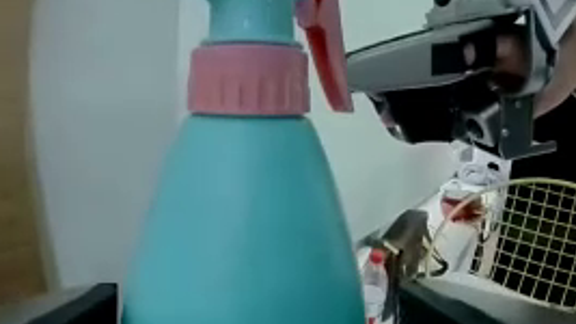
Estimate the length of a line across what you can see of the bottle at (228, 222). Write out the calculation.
Physical size: about 4.6 cm
Opposite edges: (146, 223), (344, 221)
Apparent size = sqrt((344 - 146)^2 + (223 - 221)^2) = 198 px
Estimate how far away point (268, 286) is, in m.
0.061
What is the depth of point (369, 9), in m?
0.782
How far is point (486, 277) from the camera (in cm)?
82.6
